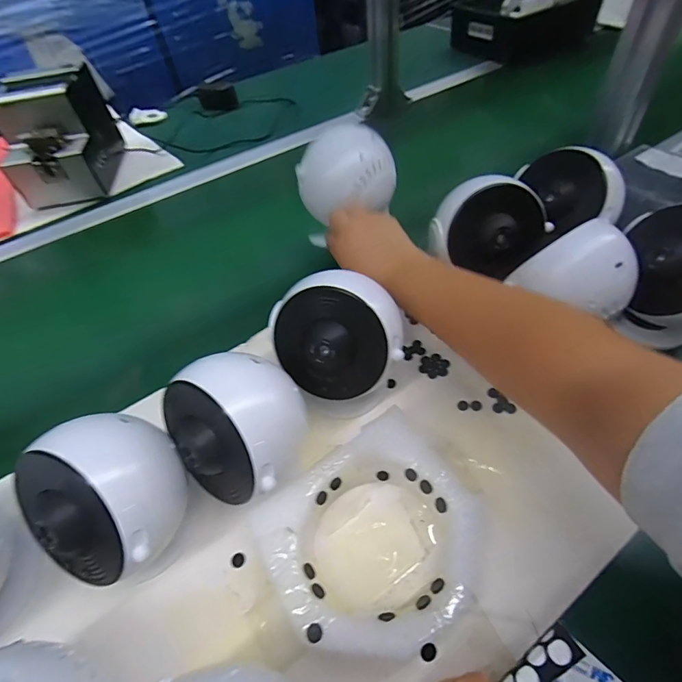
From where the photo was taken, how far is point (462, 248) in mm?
407

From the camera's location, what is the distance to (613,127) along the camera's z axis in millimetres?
493

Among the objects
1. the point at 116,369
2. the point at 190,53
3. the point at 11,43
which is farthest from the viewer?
the point at 116,369

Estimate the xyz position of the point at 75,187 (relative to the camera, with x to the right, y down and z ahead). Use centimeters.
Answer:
(-42.3, -24.5, 66.3)

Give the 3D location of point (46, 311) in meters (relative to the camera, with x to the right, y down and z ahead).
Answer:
(-0.751, -0.076, 1.061)

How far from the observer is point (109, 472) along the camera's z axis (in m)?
0.252

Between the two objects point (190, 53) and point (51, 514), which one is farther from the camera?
point (190, 53)

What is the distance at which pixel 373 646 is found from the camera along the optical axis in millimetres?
248

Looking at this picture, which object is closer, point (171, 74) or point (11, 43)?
point (11, 43)

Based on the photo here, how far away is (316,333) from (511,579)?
0.228m

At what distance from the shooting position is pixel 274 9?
1029 millimetres

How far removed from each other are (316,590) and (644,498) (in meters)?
0.198

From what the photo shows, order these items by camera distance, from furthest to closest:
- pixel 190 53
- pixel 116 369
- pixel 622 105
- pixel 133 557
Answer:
pixel 116 369 → pixel 190 53 → pixel 622 105 → pixel 133 557

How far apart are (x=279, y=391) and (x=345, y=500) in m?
0.113

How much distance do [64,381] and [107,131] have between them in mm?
696

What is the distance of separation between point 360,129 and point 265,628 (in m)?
0.446

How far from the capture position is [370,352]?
12.91 inches

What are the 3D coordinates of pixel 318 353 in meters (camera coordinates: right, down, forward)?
(-0.017, 0.010, 0.327)

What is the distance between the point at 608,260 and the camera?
1.087 feet

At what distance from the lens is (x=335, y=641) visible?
0.252m

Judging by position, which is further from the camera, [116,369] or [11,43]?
[116,369]

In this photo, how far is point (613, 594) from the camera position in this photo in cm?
28.7

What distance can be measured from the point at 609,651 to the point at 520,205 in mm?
361
